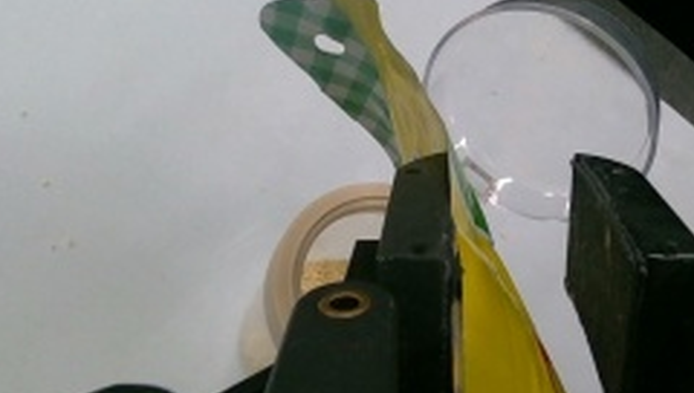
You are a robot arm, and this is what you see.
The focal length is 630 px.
Which one is farther, camera-wise: the spot at pixel <105, 177> or the spot at pixel <7, 388>? Reply in plain English.
The spot at pixel <105, 177> is further away.

Which one is farther, camera-wise: the spot at pixel <4, 339> or the spot at pixel <539, 137>? Reply in plain English.
The spot at pixel <4, 339> is further away.

Please give distance of the spot at pixel <7, 388> from the spot at pixel <539, 137>. Answer in m. Reply in plain English.
roughly 0.222 m

What is the distance between the spot at pixel <371, 163> and the spot at pixel <4, 339>, measured point to point in m? Reply in plain English.
I'd say 0.181 m.

How far is the spot at pixel <371, 163> from me, looking through this camera in m? Reply in plain English.
The depth is 0.346 m.

What's the depth to the spot at pixel <18, 7> in m? Reply in plain English.
The depth is 0.331 m.

